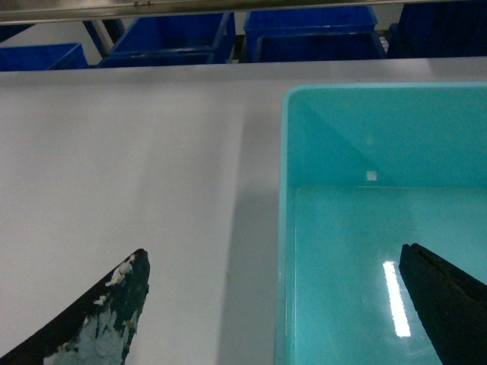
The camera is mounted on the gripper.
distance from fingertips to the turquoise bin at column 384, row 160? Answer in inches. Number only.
6.2
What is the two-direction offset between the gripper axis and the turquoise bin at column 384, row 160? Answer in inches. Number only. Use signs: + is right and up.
3.6, -1.0
